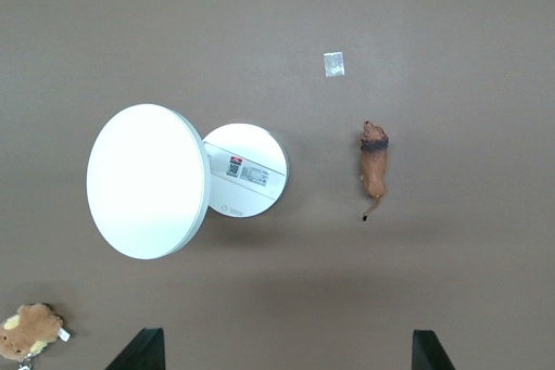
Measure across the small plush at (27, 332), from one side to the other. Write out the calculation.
Actual span: about 5.7 cm
Opposite edges: (13, 316), (42, 349)
Span in pixels = sqrt((42 - 13)^2 + (349 - 316)^2) = 44 px
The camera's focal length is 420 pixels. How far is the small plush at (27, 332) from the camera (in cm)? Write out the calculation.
Distance = focal length * actual span / span in pixels = 420 * 5.7 / 44 = 54.4 cm
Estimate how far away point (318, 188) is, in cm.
55.3
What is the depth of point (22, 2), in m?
0.531
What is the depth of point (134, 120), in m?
0.314
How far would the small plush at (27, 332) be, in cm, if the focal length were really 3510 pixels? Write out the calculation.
Distance = focal length * actual span / span in pixels = 3510 * 5.7 / 44 = 454.7 cm
